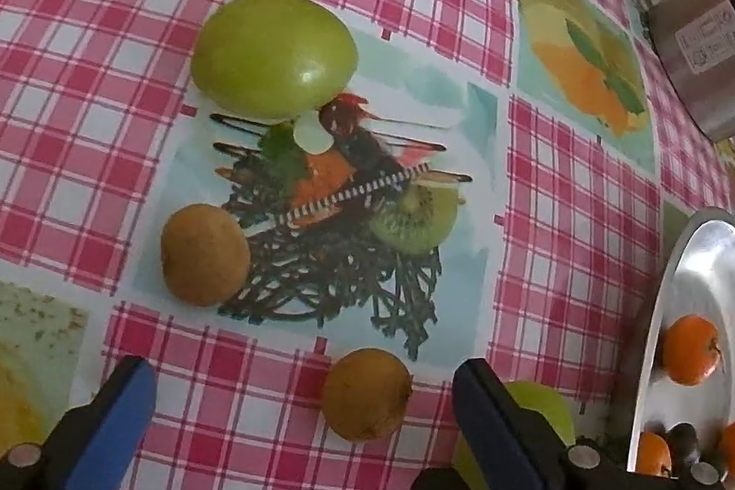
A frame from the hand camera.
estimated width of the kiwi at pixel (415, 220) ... 2 centimetres.
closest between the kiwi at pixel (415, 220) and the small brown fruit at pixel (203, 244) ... The small brown fruit.
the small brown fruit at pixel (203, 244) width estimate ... 2 centimetres.
